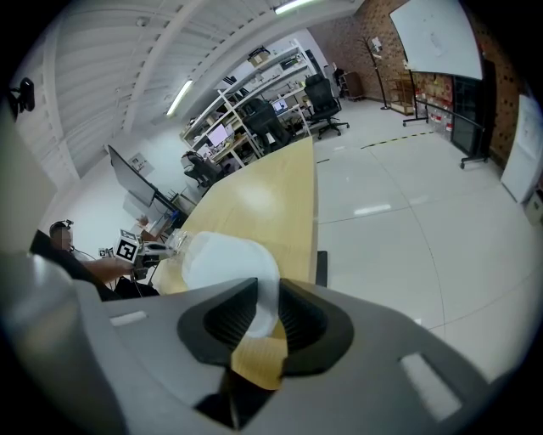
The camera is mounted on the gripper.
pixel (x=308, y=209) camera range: 0.197 m.
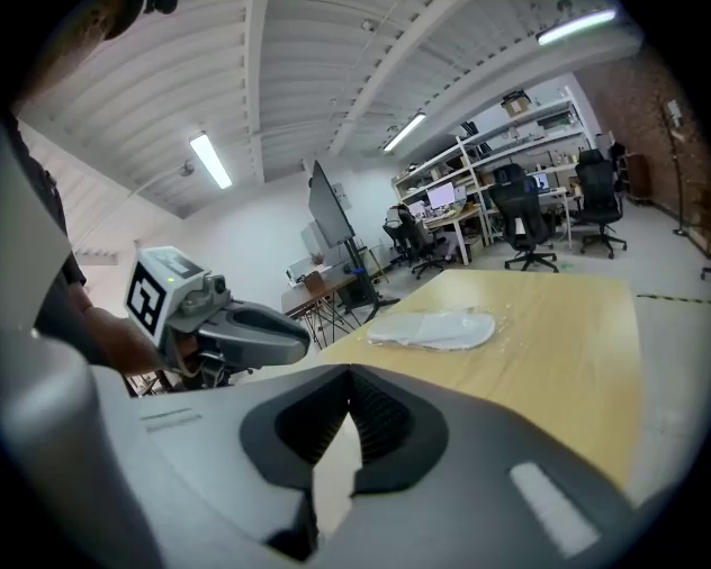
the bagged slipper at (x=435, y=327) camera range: 0.338 m.
